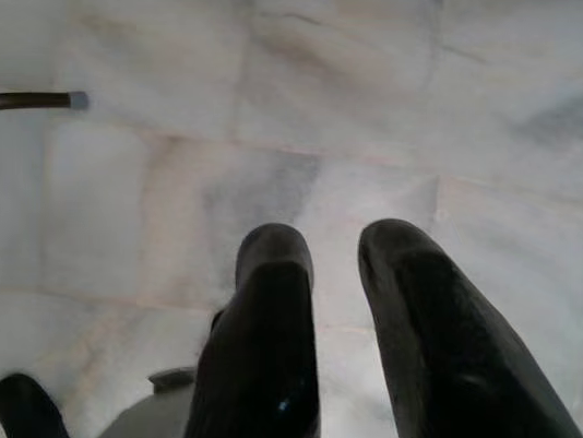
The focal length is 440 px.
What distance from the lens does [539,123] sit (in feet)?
2.196

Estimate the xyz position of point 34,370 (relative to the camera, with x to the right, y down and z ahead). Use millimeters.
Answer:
(-372, 220, 606)

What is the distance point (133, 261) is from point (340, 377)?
346 mm

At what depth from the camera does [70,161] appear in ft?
2.063

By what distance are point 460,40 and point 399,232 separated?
2.224ft

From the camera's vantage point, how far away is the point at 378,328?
3.45 inches

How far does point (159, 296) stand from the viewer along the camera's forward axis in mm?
621

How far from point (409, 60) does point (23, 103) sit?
55.2 cm

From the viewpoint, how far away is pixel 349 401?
63.4 cm

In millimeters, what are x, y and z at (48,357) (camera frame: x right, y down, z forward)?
(-352, 201, 608)

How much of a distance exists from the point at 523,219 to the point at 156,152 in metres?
0.558

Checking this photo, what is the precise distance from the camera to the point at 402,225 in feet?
0.311

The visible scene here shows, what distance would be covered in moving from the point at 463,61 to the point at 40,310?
0.727 meters

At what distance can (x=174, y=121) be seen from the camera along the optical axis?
639mm

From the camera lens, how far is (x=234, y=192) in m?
0.633

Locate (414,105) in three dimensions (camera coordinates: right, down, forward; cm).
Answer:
(18.3, -16.9, 65.4)

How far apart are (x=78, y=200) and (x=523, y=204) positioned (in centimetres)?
66.4

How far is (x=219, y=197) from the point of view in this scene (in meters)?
0.632
